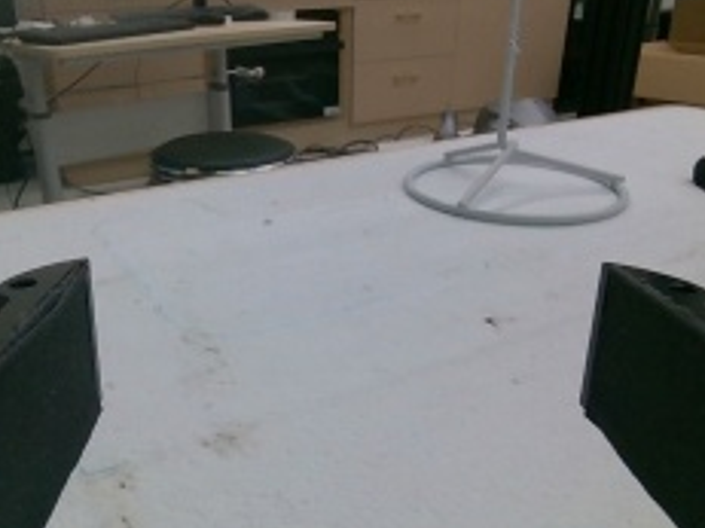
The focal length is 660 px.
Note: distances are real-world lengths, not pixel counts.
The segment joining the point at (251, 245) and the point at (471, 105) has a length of 246.7 cm.
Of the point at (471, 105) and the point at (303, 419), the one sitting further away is the point at (471, 105).
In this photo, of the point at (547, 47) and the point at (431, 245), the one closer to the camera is the point at (431, 245).
